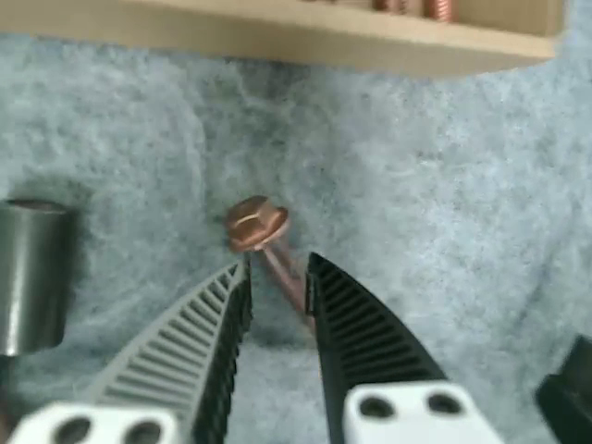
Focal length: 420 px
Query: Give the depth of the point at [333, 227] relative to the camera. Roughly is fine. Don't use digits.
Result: one hundred thirty-five millimetres
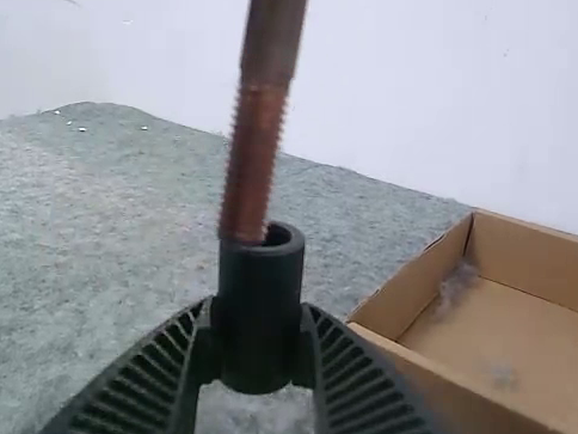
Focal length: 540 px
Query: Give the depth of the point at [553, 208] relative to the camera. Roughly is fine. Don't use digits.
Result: four hundred thirty millimetres
